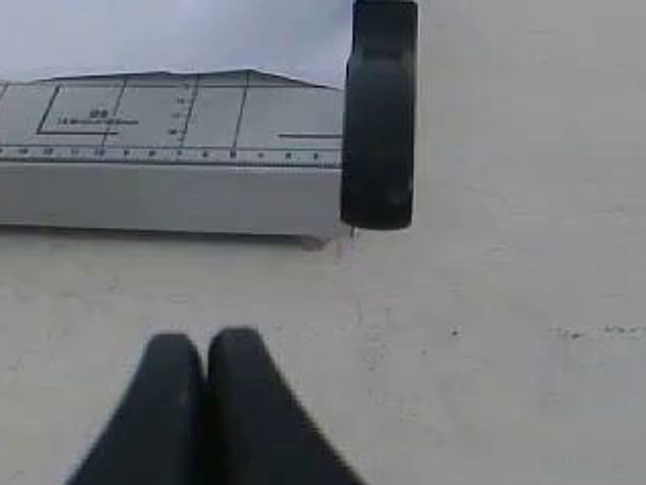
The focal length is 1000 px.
(1) i need the depth for the point at [634, 217]
[a] 0.388 m [b] 0.777 m
Solution: a
(2) i need the depth for the point at [622, 424]
[a] 0.068 m [b] 0.705 m [c] 0.148 m [d] 0.323 m
Solution: d
(3) i need the depth for the point at [390, 251]
[a] 0.377 m [b] 0.183 m [c] 0.777 m [d] 1.599 m
Solution: a
(4) i need the depth for the point at [557, 121]
[a] 0.681 m [b] 0.430 m [c] 0.172 m [d] 0.272 m
Solution: b
(5) i need the depth for the point at [25, 123]
[a] 0.705 m [b] 0.377 m
Solution: b
(6) i need the depth for the point at [388, 25]
[a] 0.463 m [b] 0.278 m
Solution: b
